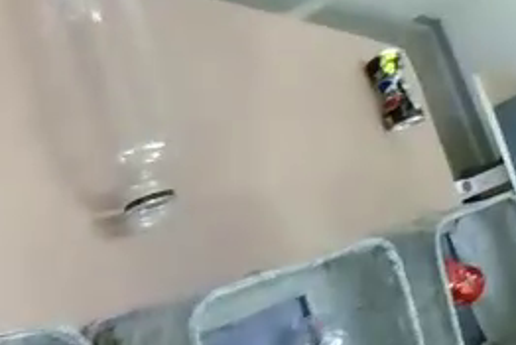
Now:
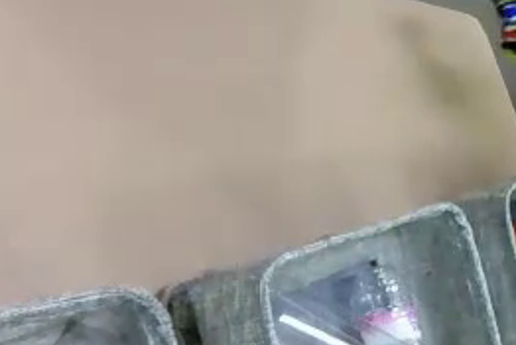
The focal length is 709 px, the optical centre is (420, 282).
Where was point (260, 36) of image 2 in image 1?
[189, 66]
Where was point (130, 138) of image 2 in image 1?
[57, 169]
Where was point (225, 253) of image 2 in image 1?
[152, 289]
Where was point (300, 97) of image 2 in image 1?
[228, 129]
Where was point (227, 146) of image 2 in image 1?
[154, 179]
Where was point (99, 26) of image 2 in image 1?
[27, 52]
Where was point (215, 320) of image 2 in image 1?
out of view
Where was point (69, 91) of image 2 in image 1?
out of view
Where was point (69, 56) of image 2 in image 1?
out of view
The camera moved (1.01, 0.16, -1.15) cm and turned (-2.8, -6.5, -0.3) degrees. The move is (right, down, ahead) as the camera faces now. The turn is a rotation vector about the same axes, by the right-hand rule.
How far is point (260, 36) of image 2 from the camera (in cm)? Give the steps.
In image 1: (189, 66)
Lens distortion: too large to triangulate
Depth by eye ≈ 76.2 cm
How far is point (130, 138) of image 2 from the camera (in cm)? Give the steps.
In image 1: (57, 169)
Lens distortion: too large to triangulate
Depth by eye ≈ 57.5 cm
